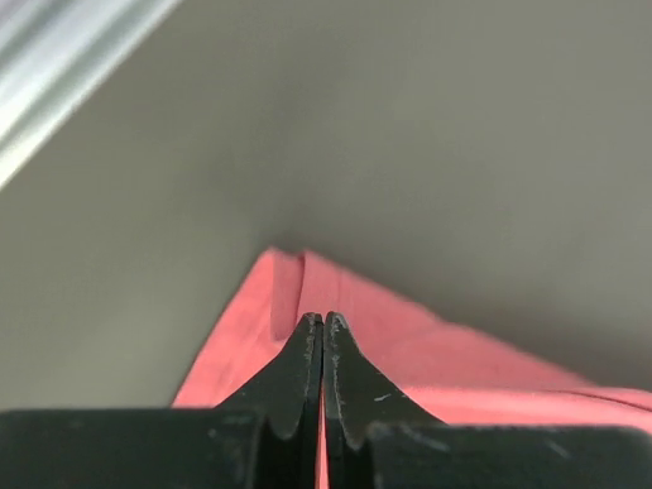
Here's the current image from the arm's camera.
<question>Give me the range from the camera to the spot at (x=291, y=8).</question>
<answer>Roughly 21.9 cm</answer>
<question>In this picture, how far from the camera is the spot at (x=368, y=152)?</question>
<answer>Roughly 22.6 cm</answer>
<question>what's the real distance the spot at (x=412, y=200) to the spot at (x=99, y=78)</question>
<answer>Roughly 14.5 cm</answer>
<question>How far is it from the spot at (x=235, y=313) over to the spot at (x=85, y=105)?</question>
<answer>Roughly 10.7 cm</answer>
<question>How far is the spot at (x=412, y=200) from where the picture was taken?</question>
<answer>Roughly 23.0 cm</answer>
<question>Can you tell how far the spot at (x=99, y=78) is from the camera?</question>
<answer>Roughly 20.5 cm</answer>
